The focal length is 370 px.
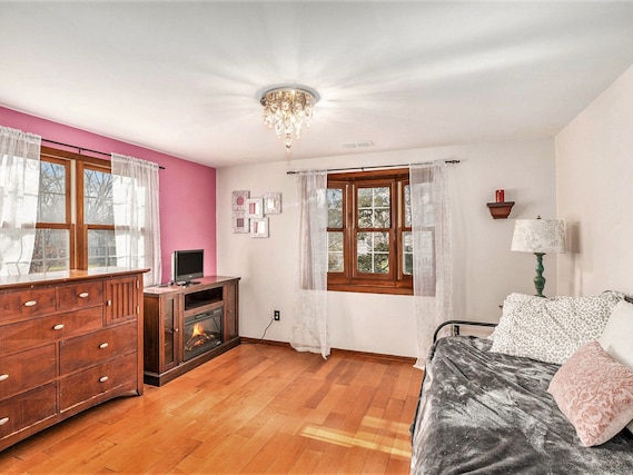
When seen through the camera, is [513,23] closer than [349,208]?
Yes

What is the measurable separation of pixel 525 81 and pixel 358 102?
1.06 meters

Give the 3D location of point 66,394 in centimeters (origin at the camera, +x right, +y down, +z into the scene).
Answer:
(-180, 113, 255)

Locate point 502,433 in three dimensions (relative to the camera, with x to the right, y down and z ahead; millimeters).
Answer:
(720, 761, 1455)

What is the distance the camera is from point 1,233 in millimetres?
2550

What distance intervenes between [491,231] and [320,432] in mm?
2619

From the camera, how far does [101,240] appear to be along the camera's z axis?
348 cm

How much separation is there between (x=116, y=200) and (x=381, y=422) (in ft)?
10.2

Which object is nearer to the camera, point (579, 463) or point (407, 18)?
point (579, 463)

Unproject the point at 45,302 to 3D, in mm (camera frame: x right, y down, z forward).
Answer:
(-1854, 440, 2422)

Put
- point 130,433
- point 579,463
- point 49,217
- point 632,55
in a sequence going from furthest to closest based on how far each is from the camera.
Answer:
point 49,217 > point 130,433 > point 632,55 > point 579,463

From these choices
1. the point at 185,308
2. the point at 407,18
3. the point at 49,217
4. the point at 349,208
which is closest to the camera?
the point at 407,18

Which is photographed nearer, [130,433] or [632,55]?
[632,55]

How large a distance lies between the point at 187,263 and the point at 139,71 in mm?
2356

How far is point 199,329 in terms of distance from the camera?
4061 mm

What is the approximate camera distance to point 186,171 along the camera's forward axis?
179 inches

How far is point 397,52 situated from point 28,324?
281 centimetres

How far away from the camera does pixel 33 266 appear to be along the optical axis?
2893mm

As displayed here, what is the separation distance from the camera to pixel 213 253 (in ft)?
16.6

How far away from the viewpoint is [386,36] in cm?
179

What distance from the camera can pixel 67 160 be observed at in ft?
10.3

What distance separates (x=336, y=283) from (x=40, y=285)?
9.87 ft

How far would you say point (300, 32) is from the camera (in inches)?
69.0
